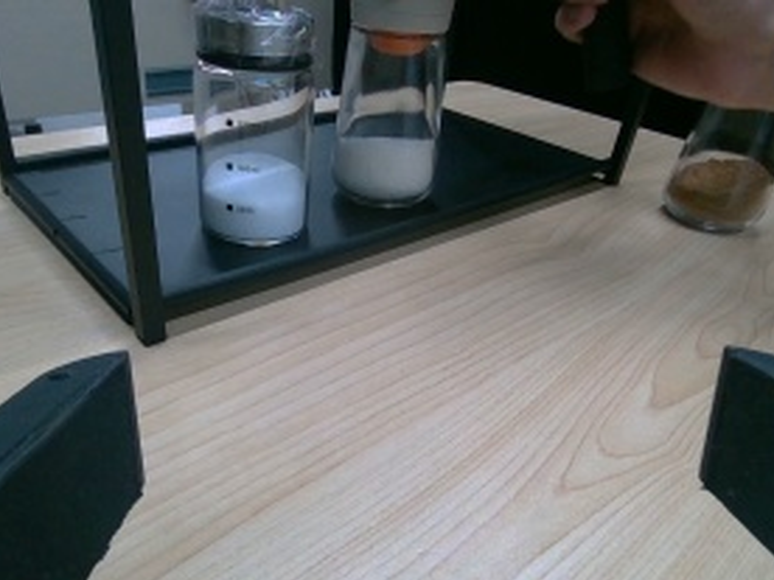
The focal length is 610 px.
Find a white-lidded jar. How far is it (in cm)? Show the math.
Location: (388, 116)
Opposite edges: (342, 95), (440, 106)
Span in pixels = √((440 - 342)² + (106 - 95)²) = 99 px
Real span ≈ 6.2 cm
Depth = focal length · real span / span in pixels = 610 · 6.2 / 99 = 38.2 cm
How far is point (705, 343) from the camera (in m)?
0.321
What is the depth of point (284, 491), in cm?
21.9
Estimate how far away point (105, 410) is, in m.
0.082
